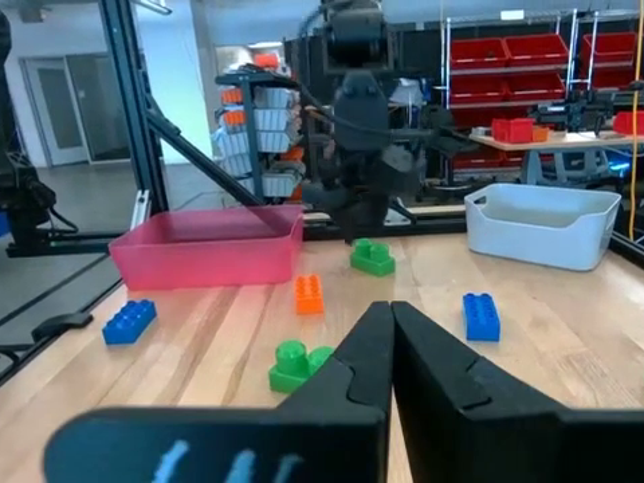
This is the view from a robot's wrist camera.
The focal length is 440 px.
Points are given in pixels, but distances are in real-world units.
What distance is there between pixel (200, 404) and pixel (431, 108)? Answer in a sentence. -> It comes to 3.75m.
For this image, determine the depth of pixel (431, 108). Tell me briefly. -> About 3.72m from the camera.
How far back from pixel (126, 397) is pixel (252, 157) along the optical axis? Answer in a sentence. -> It's 2.35m farther away.
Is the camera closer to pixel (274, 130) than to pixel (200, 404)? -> no
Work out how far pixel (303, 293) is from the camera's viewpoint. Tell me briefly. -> Maybe 0.52m.
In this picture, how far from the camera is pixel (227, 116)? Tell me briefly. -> Looks like 2.68m.
